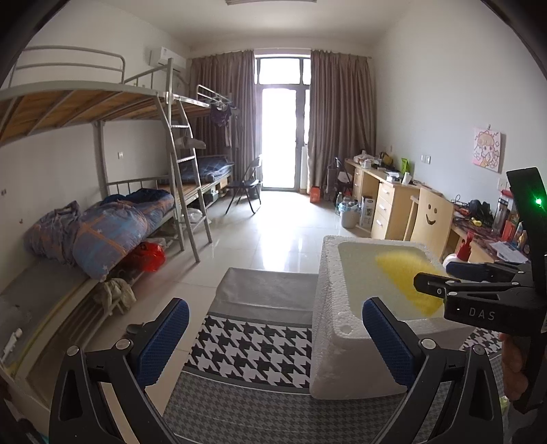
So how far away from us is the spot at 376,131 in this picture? 2.95 m.
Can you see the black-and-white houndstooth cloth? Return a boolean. True
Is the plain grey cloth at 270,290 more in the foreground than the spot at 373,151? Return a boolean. True
